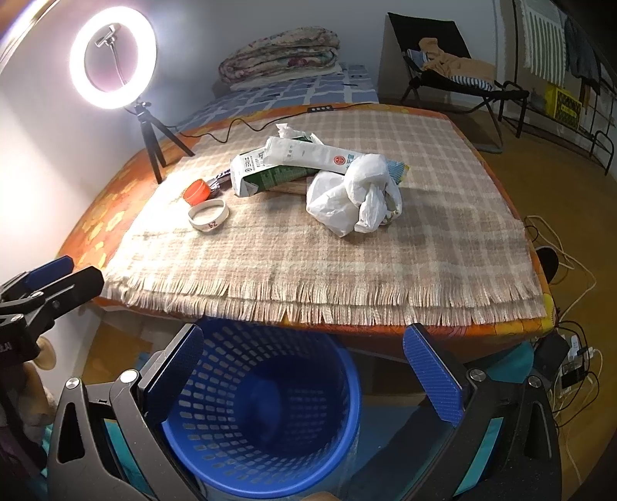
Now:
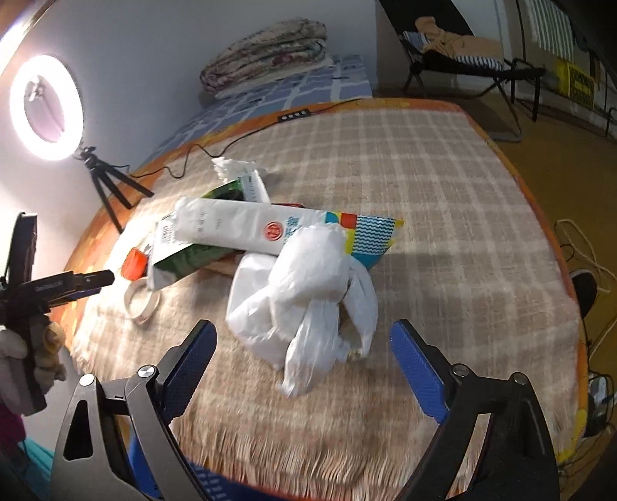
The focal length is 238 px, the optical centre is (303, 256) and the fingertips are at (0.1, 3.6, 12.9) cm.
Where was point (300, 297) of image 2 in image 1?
[367, 180]
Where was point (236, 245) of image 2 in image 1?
[315, 166]
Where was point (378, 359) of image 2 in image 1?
[402, 231]
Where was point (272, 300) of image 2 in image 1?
[348, 184]
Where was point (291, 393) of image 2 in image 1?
[367, 225]
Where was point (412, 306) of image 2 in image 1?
[417, 207]
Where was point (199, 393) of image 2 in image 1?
[277, 264]
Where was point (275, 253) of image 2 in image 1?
[340, 172]
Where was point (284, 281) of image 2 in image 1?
[357, 173]
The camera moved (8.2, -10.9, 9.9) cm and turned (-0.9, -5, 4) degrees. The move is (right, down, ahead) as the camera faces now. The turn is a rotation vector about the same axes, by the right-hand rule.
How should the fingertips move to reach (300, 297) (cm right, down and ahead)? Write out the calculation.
Same point in image 1: (367, 180)
Lens distortion: too large to triangulate
Depth by eye ~ 12.4 cm
Right of the camera = (x - centre x) * depth / focal length = (300 - 303) * 12.4 / 238 = -0.2 cm
Down from the camera = (y - centre y) * depth / focal length = (297 - 256) * 12.4 / 238 = 2.1 cm
From the fingertips = (right, down, depth) - fingertips = (-0.2, 2.1, 12.4) - (0.1, 3.6, 12.9) = (-0.3, -1.5, -0.5) cm
Between the fingers? maybe
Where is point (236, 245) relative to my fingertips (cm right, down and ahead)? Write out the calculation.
Same point in image 1: (315, 166)
Lens distortion: small
With the camera's turn undone = (315, 166) rotated by (0.9, 5, -4) degrees = (330, 160)
Disparity in x = 330 - 236 = 94 px
Pixels from centre = 330 - 303 = 27 px
Depth = (focal length * move right - pixels from centre * move ahead) / disparity = (238 * 8.2 - 27 * 9.9) / 94 = (1951.6 - 267.3) / 94 = 1684.3 / 94 = 17.9 cm
Right of the camera ~ -5.2 cm
Down from the camera ~ -0.9 cm
From the fingertips = (right, down, depth) - fingertips = (-5.2, -0.9, 17.9) - (0.1, 3.6, 12.9) = (-5.3, -4.5, 5.0) cm
Between the fingers? no
